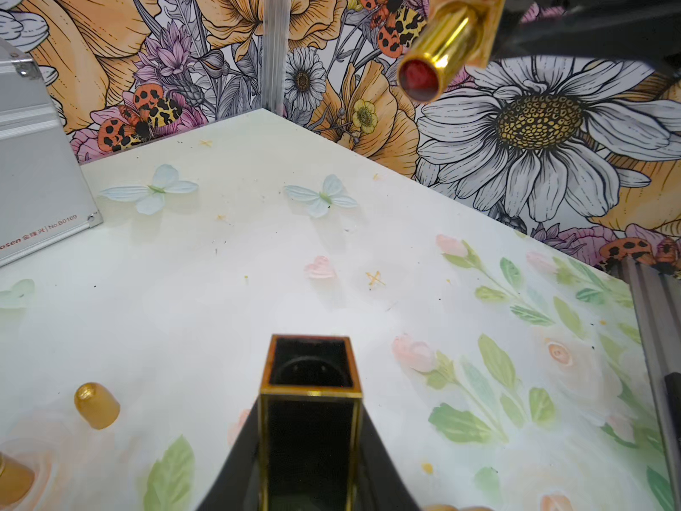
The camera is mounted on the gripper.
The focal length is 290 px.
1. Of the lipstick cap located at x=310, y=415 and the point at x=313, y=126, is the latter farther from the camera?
yes
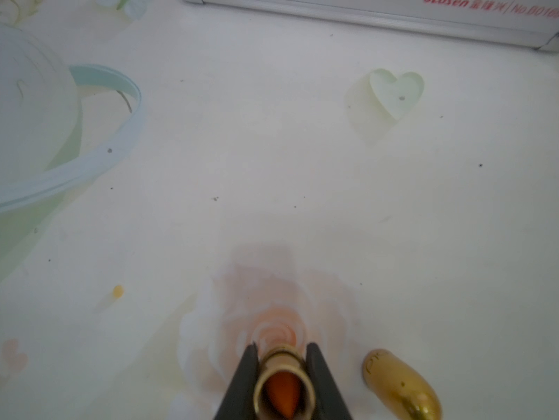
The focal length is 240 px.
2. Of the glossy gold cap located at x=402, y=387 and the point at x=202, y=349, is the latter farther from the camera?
yes
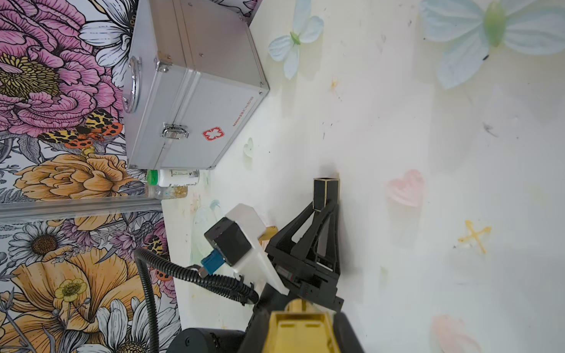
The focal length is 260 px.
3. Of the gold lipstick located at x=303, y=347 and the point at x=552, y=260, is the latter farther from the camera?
yes
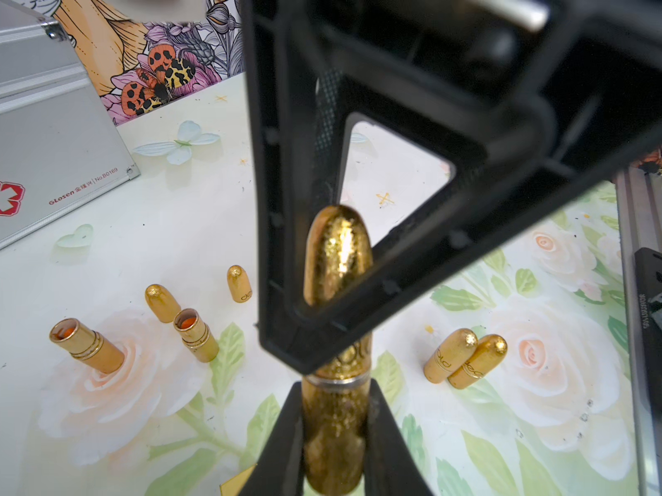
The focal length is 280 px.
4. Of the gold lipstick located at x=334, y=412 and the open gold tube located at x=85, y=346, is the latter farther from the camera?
yes
